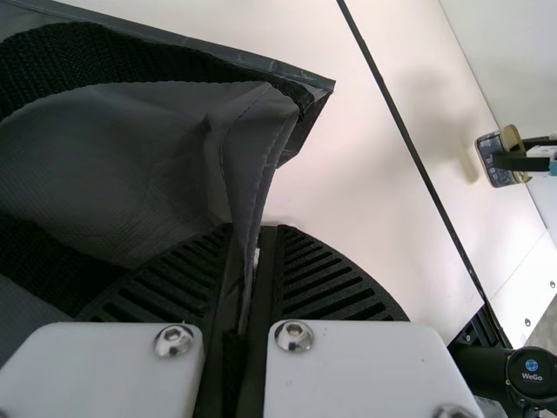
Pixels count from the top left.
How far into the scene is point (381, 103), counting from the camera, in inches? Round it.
22
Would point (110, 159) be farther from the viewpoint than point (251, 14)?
No
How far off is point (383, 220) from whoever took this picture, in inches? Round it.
19
